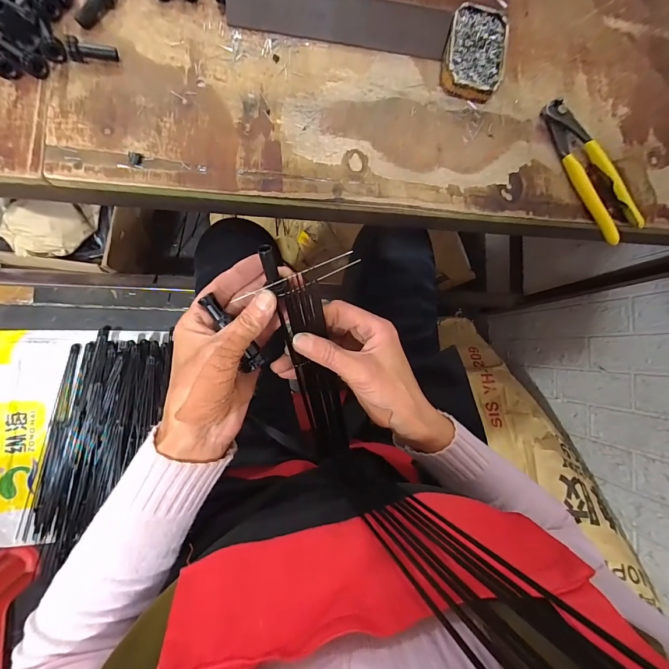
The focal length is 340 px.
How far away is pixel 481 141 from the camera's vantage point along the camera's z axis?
0.363m

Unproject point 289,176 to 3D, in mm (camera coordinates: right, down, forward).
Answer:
(-43, -153, 331)

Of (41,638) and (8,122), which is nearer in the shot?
(41,638)

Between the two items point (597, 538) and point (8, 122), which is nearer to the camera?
point (8, 122)

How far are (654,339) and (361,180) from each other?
0.642 m

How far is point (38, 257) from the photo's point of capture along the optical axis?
75.4 centimetres

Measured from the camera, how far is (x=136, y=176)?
1.007ft

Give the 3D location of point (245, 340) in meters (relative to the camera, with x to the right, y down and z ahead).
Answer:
(-0.065, 0.004, 0.247)

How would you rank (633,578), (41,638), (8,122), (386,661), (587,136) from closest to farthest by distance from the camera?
(386,661) < (41,638) < (8,122) < (587,136) < (633,578)

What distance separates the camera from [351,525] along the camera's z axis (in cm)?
24.2

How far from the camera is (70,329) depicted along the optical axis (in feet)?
3.074

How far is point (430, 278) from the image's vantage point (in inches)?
16.17

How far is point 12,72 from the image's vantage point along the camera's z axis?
0.953ft

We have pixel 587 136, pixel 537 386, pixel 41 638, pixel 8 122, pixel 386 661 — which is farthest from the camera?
pixel 537 386

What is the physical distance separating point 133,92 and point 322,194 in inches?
7.57

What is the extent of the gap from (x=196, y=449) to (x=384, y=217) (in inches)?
11.66

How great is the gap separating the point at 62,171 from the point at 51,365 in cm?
85.1

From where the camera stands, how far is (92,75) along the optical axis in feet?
1.005

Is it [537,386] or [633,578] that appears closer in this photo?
[633,578]

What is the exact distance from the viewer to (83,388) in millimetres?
928

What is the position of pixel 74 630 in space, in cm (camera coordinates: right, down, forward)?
(-19.5, 22.2, 25.5)

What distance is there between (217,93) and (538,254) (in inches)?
32.93

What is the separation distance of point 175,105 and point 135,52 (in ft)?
0.187
